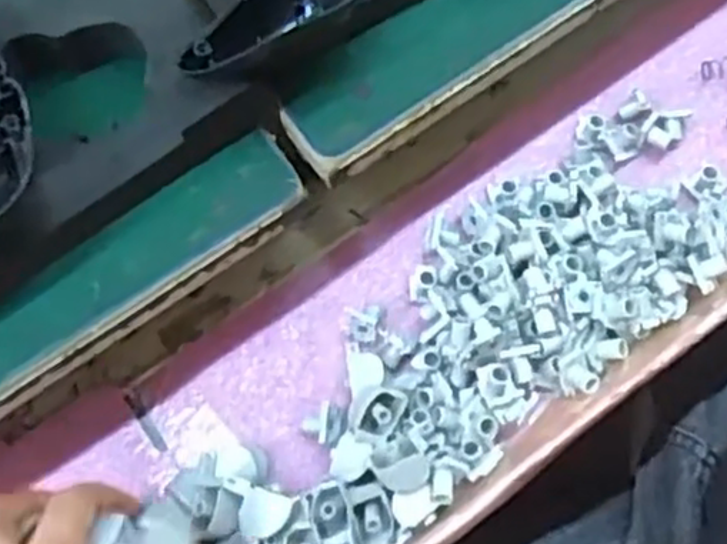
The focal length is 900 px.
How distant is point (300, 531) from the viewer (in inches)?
17.11

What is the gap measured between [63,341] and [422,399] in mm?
171

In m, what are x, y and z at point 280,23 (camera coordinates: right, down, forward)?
(-0.037, -0.112, 0.397)

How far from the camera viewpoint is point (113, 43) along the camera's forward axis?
436mm

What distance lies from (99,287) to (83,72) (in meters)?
0.112

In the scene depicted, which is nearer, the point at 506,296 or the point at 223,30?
the point at 223,30

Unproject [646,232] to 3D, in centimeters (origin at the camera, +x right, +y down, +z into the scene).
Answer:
(14.6, -2.1, 46.3)

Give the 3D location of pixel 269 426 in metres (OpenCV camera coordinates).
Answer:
(-0.048, 0.077, 0.475)

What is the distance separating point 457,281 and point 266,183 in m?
0.120

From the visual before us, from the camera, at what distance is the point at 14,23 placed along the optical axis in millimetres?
425

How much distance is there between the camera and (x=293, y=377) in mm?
483

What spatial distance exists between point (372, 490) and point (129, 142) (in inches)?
7.77

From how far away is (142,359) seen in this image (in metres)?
0.495

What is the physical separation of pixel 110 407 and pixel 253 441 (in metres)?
0.081

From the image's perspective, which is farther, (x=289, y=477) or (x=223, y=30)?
(x=289, y=477)

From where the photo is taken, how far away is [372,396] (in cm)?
46.0

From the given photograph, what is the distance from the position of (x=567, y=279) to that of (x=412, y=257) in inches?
3.43

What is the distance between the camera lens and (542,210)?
1.591 feet

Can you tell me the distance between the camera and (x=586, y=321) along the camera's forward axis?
456 mm

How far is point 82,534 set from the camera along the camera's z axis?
15.43 inches

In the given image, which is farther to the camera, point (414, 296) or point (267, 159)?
point (414, 296)
